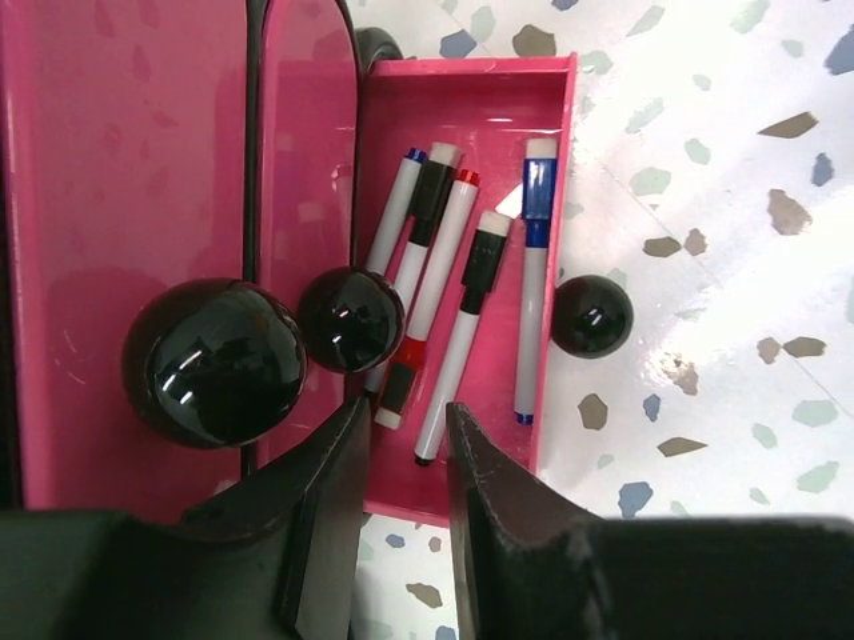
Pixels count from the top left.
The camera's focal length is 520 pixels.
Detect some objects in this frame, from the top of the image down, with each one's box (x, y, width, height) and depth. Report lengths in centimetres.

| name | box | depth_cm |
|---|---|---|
| pink drawer cabinet | [0, 0, 576, 524] | 8.4 |
| white eraser | [526, 139, 32, 20] | 19.1 |
| blue dry-erase marker | [514, 139, 44, 286] | 18.9 |
| white eraser | [428, 143, 34, 25] | 20.1 |
| blue dry-erase marker | [366, 148, 61, 127] | 21.2 |
| white eraser | [478, 211, 34, 25] | 20.1 |
| white eraser | [374, 408, 28, 23] | 22.3 |

